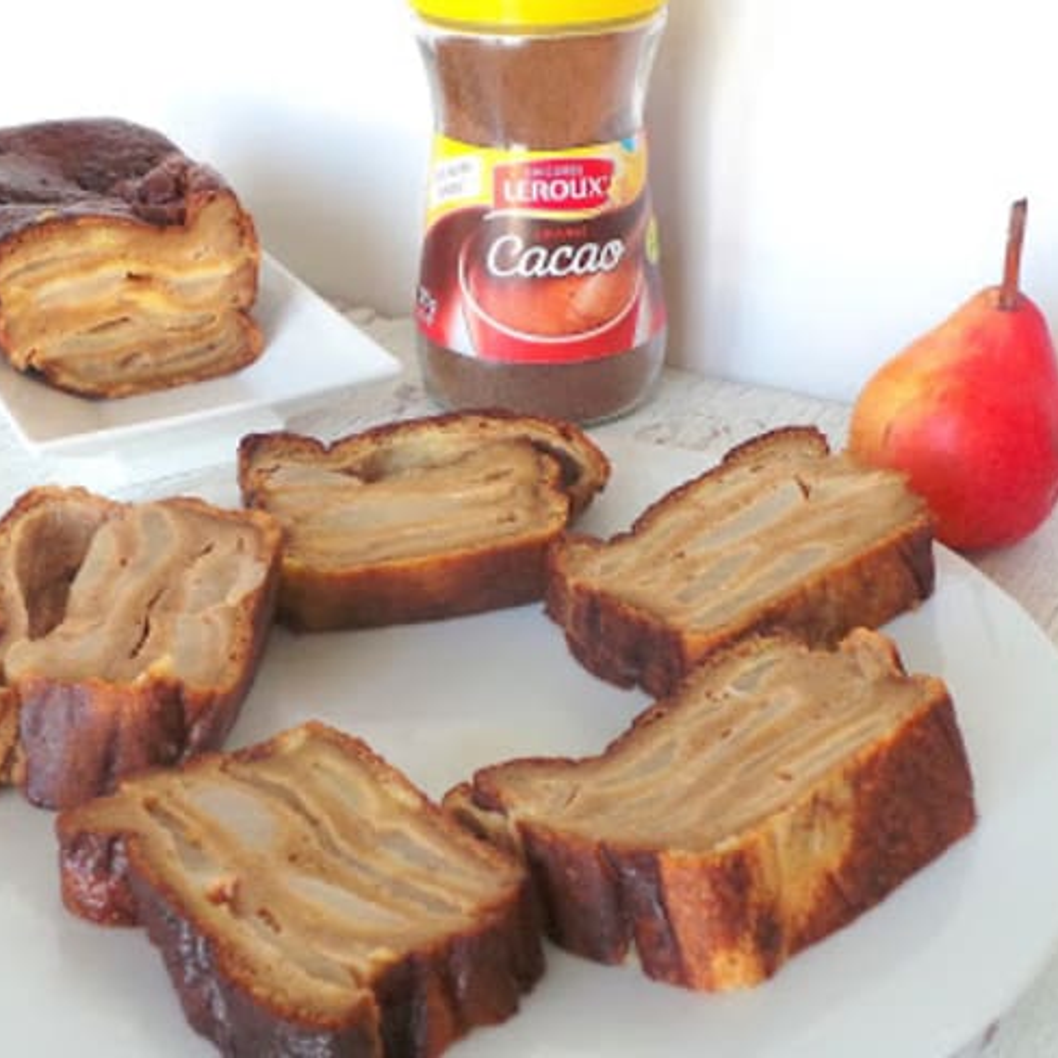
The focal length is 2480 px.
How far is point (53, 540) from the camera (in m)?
0.602
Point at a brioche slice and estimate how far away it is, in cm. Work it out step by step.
Pixel: (738, 811)
Opposite edges: (534, 876), (959, 738)
Span in the image = sqrt((959 - 534)**2 + (876 - 738)**2) = 447 px
Physical span ~ 9.2 cm
Depth = focal length * physical span / span in the image = 2480 * 9.2 / 447 = 51.0 cm
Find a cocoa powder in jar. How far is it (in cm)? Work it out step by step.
Pixel: (538, 122)
Opposite edges: (538, 413), (543, 35)
Span in the image = sqrt((543 - 538)**2 + (413 - 35)**2) = 378 px
Physical span ~ 10.2 cm
Depth = focal length * physical span / span in the image = 2480 * 10.2 / 378 = 66.9 cm
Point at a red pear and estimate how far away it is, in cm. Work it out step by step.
Pixel: (976, 413)
Opposite edges: (963, 547), (1015, 204)
Span in the image = sqrt((1015 - 963)**2 + (547 - 204)**2) = 347 px
Physical span ~ 8.8 cm
Depth = focal length * physical span / span in the image = 2480 * 8.8 / 347 = 62.9 cm
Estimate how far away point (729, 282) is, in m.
0.743
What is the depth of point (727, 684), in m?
0.544
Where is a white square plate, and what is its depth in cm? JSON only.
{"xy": [213, 402], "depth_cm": 71.3}
